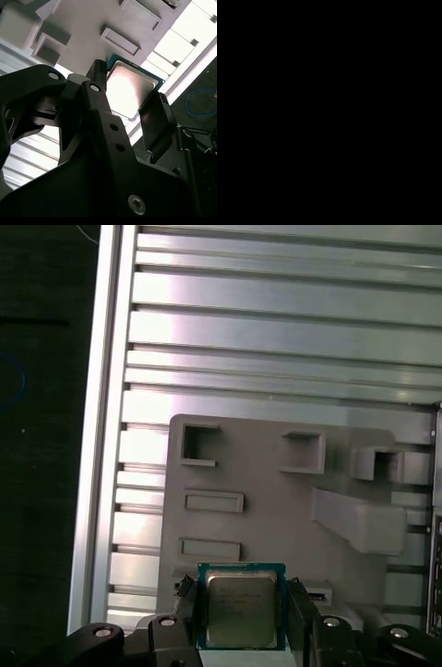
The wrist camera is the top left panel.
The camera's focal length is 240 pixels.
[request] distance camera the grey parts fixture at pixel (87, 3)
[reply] 30.5 centimetres
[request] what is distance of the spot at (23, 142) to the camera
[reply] 45.0 centimetres
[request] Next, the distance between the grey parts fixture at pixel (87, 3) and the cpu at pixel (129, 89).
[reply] 20.3 centimetres
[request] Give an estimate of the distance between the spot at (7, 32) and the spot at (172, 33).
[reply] 22.8 centimetres
